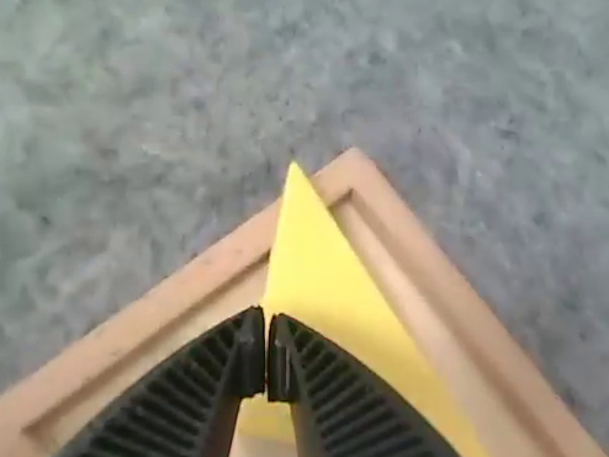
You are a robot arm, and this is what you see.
Of the tray at (126, 338) and pixel (576, 301), which one is farther from the camera?
From the camera's viewpoint, the farther of pixel (576, 301) and the tray at (126, 338) is pixel (576, 301).
How far from pixel (88, 234) is the tray at (126, 338), in cm?
Taking depth into account, the tray at (126, 338) and pixel (88, 234) are 3.2 cm apart.
I want to know how far pixel (88, 234) is from the camera. Answer in cm.
The range from the camera to pixel (88, 234) is 15.4 cm.
What's the distance to pixel (476, 196) from the camera position, in cm?
The camera is separated from pixel (476, 196) by 17.6 cm.
Give me the range from the camera to pixel (81, 319). Answer in cm.
Pixel (81, 319) is at a depth of 14.8 cm.
